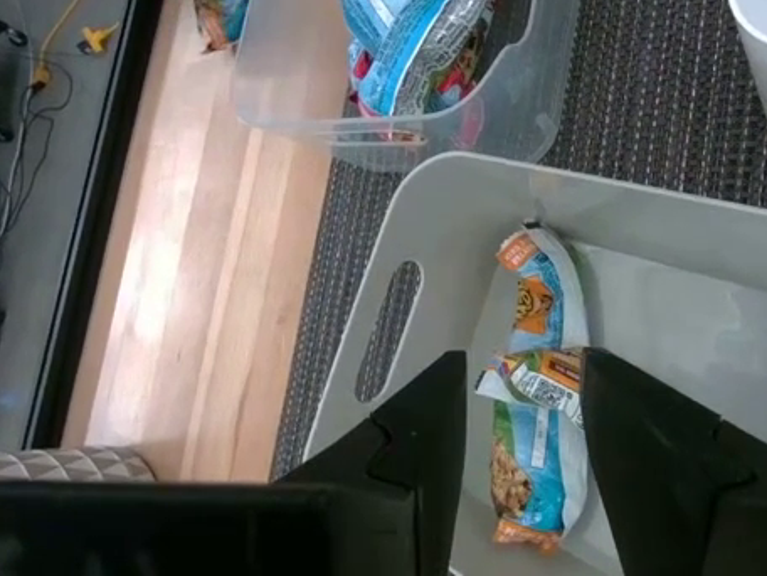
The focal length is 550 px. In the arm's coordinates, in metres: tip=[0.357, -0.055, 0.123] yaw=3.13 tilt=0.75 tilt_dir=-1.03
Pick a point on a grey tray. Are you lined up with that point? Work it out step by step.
Grey tray: pixel (703, 334)
Going straight down, the gripper lands at: (623, 399)
Offset right in the image ≈ 0.034 m
Offset up in the image ≈ 0.024 m
Image right, in the arm's axes = (cos(yaw), sin(yaw)) = (cos(3.13), sin(3.13)) = (-1.000, 0.012)
Image up, in the arm's axes = (-sin(yaw), cos(yaw)) = (-0.012, -1.000)
Move = offset right × image right + offset up × image up = 0.034 × (-1.000, 0.012) + 0.024 × (-0.012, -1.000) = (-0.034, -0.024) m
Target = tip + move = (0.357, -0.055) + (-0.034, -0.024) = (0.323, -0.079) m
Length of the move = √((-0.034)² + (-0.024)²) = 0.042 m
Lined up (within 0.02 m)? 0.042 ≥ 0.02, so no
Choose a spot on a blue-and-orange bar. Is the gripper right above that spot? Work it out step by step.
Blue-and-orange bar: pixel (539, 389)
Going straight down, the gripper lands at: (623, 399)
Offset right in the image ≈ -0.021 m
Offset up in the image ≈ 0.002 m
Image right, in the arm's axes = (cos(yaw), sin(yaw)) = (cos(3.13), sin(3.13)) = (-1.000, 0.012)
Image up, in the arm's axes = (-sin(yaw), cos(yaw)) = (-0.012, -1.000)
Move = offset right × image right + offset up × image up = -0.021 × (-1.000, 0.012) + 0.002 × (-0.012, -1.000) = (0.021, -0.002) m
Target = tip + move = (0.357, -0.055) + (0.021, -0.002) = (0.378, -0.057) m
Length of the move = √(0.021² + (-0.002)²) = 0.021 m
Lined up (within 0.02 m)? 0.021 ≥ 0.02, so no
